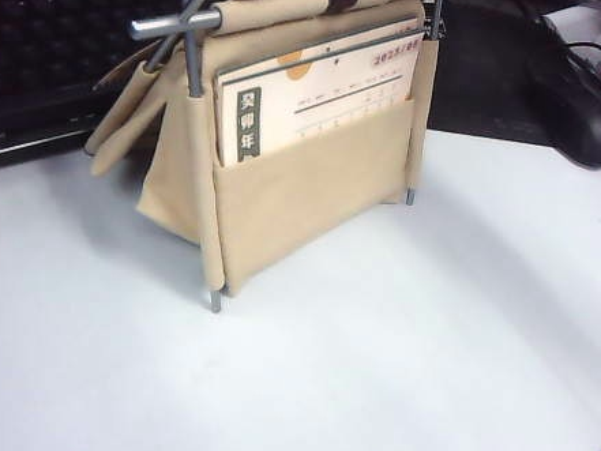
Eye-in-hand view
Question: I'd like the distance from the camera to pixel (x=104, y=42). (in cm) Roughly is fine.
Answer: Pixel (x=104, y=42) sits about 41 cm away.

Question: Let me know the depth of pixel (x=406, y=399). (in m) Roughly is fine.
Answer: Somewhere near 0.35 m.

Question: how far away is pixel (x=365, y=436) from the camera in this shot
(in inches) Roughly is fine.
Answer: I'd say 13 in.

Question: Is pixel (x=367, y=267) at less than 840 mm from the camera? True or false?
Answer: True.

